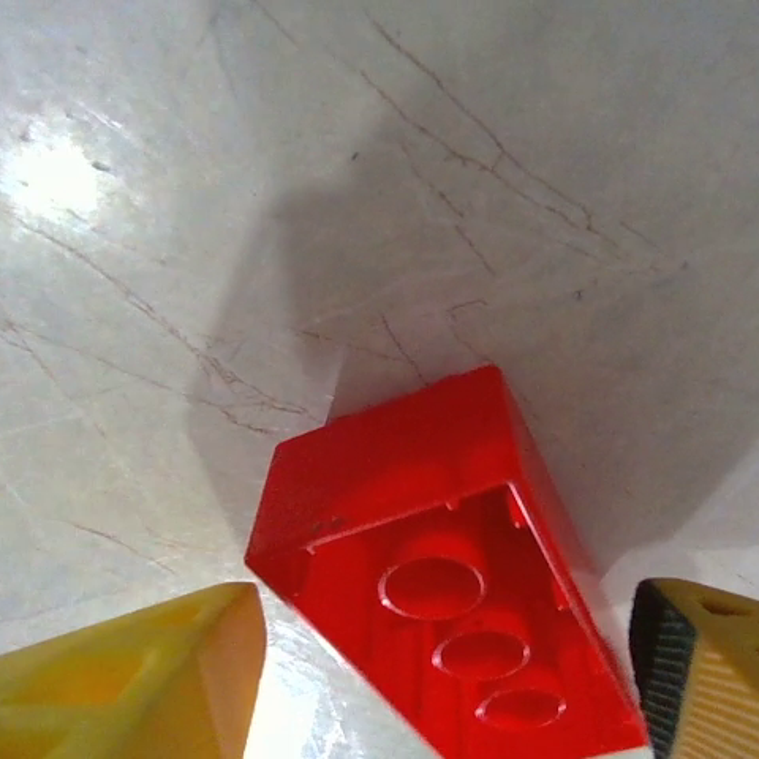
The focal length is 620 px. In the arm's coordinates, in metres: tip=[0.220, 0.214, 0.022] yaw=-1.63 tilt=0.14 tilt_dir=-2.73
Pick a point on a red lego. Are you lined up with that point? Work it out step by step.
Red lego: pixel (411, 530)
Going straight down, the gripper lands at: (448, 615)
Offset right in the image ≈ -0.005 m
Offset up in the image ≈ 0.027 m
Image right, in the arm's axes = (cos(yaw), sin(yaw)) = (cos(-1.63), sin(-1.63)) = (-0.059, -0.998)
Image up, in the arm's axes = (-sin(yaw), cos(yaw)) = (0.998, -0.059)
Move = offset right * image right + offset up * image up = -0.005 * (-0.059, -0.998) + 0.027 * (0.998, -0.059) = (0.027, 0.003) m
New position = tip + move = (0.220, 0.214) + (0.027, 0.003) = (0.247, 0.217) m
Length of the move = sqrt(0.027^2 + 0.003^2) = 0.027 m
Lined up (within 0.02 m)? 0.027 >= 0.02, so no
